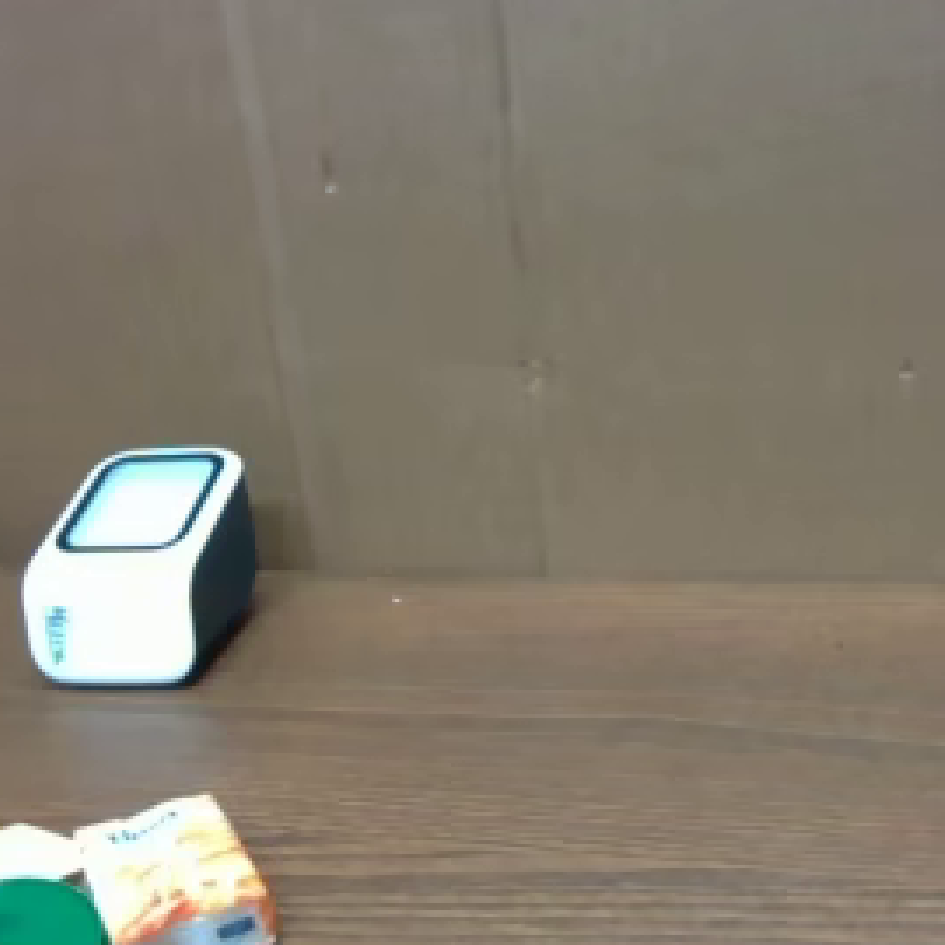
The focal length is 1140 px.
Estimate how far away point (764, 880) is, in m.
0.399
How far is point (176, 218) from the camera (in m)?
0.627
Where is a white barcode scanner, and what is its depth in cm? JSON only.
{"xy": [138, 572], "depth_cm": 54.9}
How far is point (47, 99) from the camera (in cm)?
61.7
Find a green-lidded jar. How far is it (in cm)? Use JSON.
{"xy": [8, 939], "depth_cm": 27.1}
